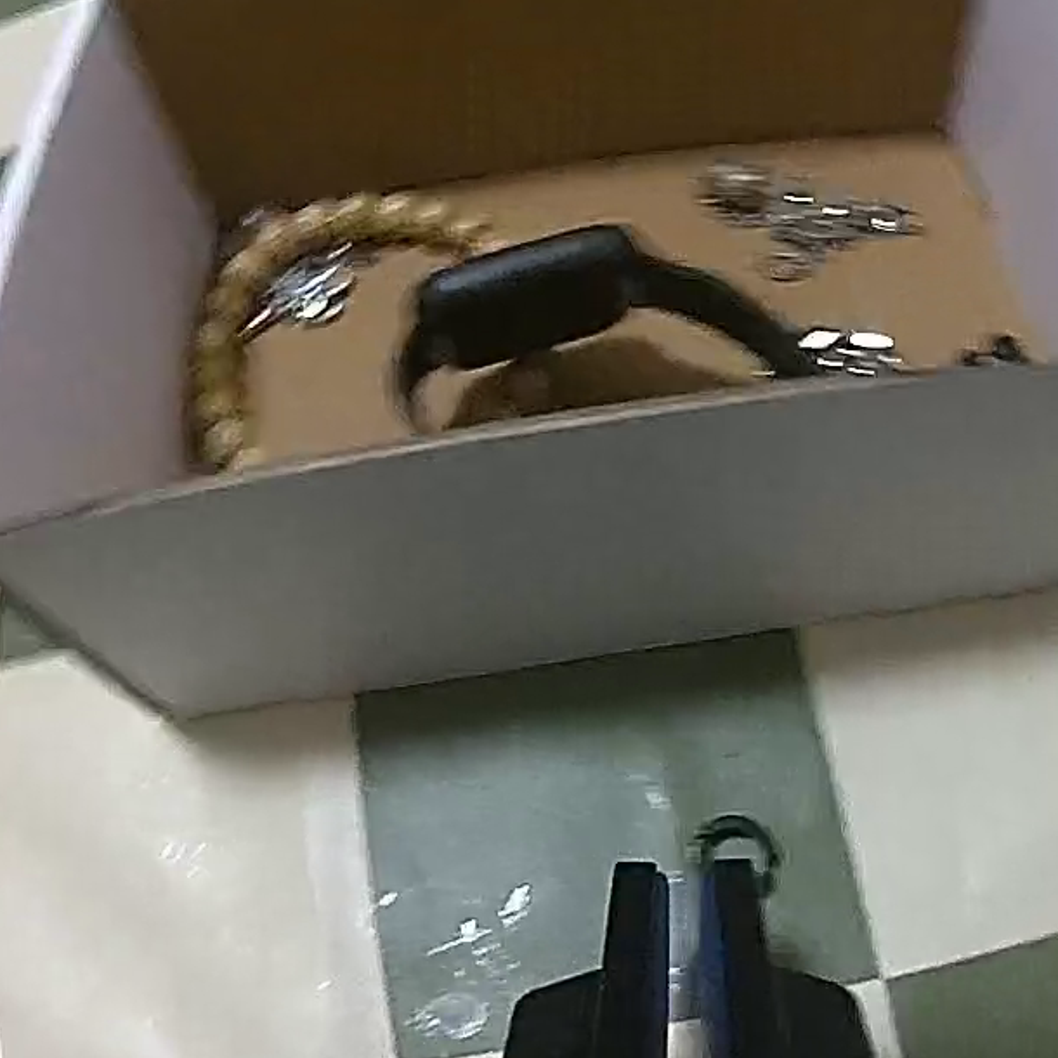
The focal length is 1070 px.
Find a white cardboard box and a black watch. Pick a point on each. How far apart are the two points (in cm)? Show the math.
White cardboard box: at (592, 564), depth ≈ 13.5 cm
Black watch: at (548, 304), depth ≈ 15.4 cm
Difference across the image ≈ 4.1 cm
Depth difference = 15.4 − 13.5 = 1.9 cm
Total distance = √(difference across the image² + depth difference²) = √(4.1² + 1.9²) = 4.5 cm
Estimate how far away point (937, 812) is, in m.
0.156
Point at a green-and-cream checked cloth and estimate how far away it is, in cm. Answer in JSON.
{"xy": [1008, 755], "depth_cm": 15.9}
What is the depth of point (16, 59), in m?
0.242
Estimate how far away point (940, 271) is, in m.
0.195
